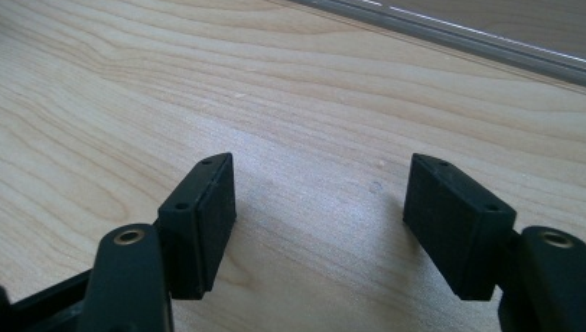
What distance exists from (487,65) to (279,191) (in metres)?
0.113

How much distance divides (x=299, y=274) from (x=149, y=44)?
0.128m

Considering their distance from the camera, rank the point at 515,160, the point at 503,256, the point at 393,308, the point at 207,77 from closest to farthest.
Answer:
1. the point at 503,256
2. the point at 393,308
3. the point at 515,160
4. the point at 207,77

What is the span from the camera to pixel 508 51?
0.145 meters

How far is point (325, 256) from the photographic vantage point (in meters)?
0.103

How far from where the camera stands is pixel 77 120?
0.423ft

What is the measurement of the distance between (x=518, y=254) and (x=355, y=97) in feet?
0.293

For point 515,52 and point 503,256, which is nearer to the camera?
point 503,256

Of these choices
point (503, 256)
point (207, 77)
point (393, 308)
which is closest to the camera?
point (503, 256)

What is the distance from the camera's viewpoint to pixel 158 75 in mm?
141

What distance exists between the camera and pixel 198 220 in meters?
0.066

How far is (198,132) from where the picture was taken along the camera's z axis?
126mm

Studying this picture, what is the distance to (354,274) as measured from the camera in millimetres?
100

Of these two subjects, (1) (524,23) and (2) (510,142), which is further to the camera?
(1) (524,23)

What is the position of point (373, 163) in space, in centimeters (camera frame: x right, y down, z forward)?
(3.0, -0.1, 11.9)

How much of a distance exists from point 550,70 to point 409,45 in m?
0.063

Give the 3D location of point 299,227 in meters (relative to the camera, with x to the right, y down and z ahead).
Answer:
(0.002, 0.021, 0.107)

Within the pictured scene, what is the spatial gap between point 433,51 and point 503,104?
3.9cm

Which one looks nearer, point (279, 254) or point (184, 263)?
point (184, 263)

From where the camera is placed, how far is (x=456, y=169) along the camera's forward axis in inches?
3.24

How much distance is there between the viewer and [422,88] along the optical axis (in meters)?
0.137

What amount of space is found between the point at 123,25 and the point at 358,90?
0.400ft

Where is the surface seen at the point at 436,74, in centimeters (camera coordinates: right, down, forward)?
(6.5, -4.1, 14.0)
